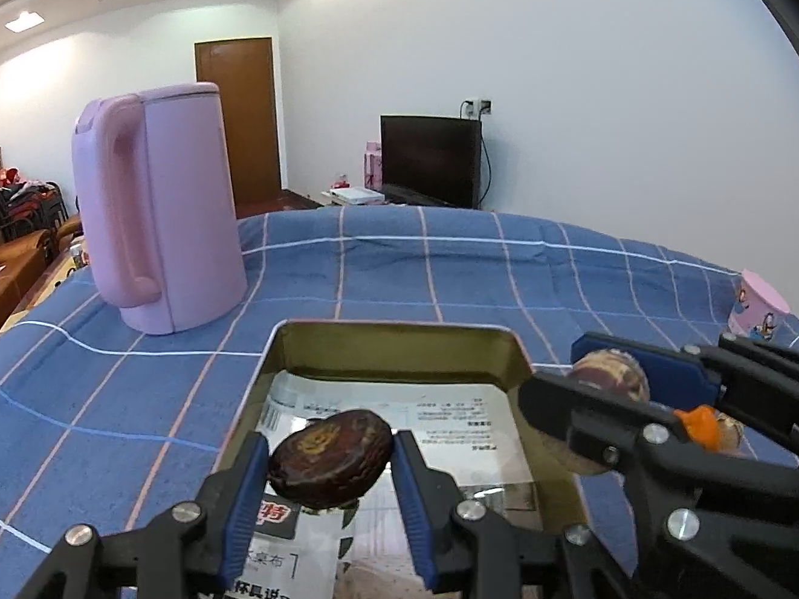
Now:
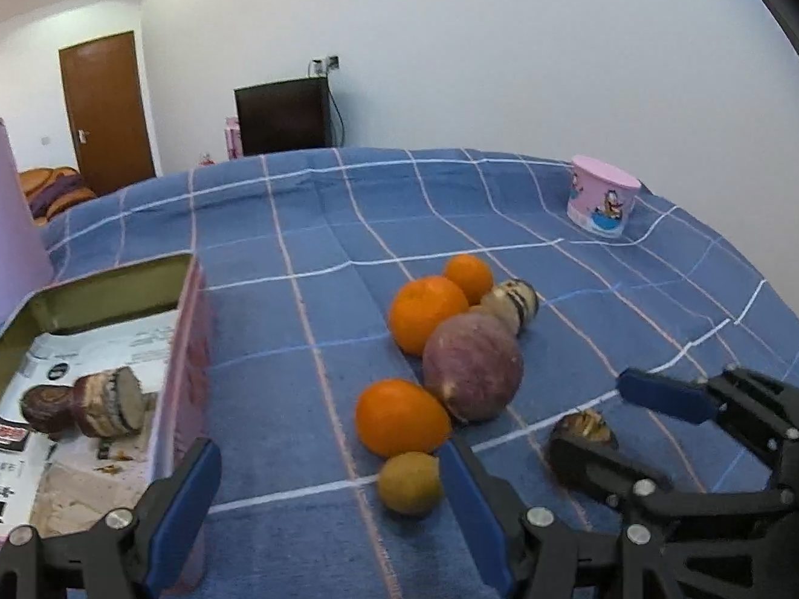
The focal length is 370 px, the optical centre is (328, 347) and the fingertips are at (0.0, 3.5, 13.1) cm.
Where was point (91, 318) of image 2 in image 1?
[347, 366]
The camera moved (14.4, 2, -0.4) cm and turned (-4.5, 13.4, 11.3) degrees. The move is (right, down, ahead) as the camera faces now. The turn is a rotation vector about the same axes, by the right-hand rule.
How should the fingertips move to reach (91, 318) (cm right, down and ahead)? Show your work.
In image 1: (347, 366)
Lens distortion: too large to triangulate
Depth ≈ 24.5 cm
Right of the camera ≈ -18.5 cm
Down from the camera ≈ -2.3 cm
Offset = (right, down, depth) - fingertips = (-18.5, -2.3, 24.5) - (0.0, 3.5, 13.1) = (-18.5, -5.8, 11.4) cm
Between the fingers? no
